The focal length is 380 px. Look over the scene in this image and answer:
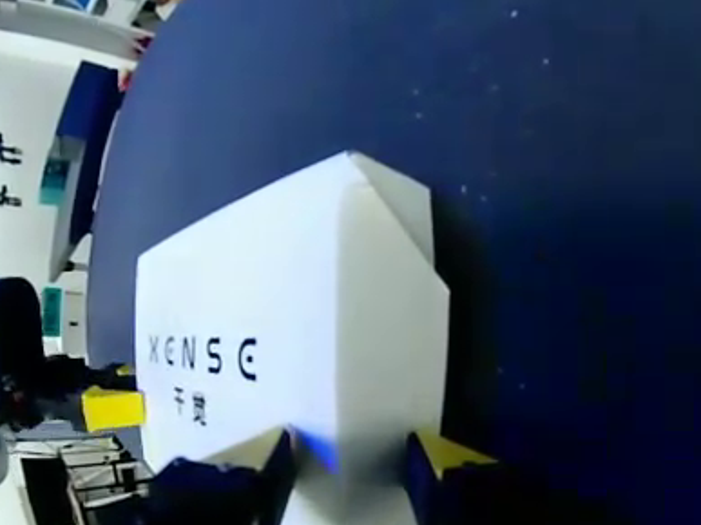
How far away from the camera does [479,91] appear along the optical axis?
131 mm

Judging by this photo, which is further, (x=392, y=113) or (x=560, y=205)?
(x=392, y=113)

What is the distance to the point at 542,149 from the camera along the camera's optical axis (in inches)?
4.42

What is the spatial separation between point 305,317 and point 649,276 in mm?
103

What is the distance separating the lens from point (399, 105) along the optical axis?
6.13 inches

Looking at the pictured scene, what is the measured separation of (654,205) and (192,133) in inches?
13.29

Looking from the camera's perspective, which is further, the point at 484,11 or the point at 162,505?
the point at 484,11

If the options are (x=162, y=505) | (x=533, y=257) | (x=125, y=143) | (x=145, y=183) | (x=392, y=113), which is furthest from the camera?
(x=125, y=143)

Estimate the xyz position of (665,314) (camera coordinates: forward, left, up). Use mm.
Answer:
(80, -90, -13)

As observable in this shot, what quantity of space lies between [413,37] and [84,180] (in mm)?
1290

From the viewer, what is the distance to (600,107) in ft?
0.324

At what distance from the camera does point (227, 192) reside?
0.244 metres

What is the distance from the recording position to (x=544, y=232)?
11.0 cm

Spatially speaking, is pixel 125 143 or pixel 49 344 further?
pixel 49 344

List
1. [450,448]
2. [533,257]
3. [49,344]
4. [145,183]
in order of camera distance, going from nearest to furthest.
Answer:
[450,448] → [533,257] → [145,183] → [49,344]

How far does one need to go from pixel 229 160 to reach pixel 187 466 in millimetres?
219

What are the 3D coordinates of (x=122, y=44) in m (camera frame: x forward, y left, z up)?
(2.513, 1.997, 1.983)

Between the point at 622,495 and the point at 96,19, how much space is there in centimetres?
376.3

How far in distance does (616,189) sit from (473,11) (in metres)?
0.100

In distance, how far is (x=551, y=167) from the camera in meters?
0.110

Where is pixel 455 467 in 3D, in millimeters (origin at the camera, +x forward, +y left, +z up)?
(77, -25, -48)

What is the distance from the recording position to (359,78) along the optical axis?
175mm

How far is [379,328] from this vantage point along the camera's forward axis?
0.105m
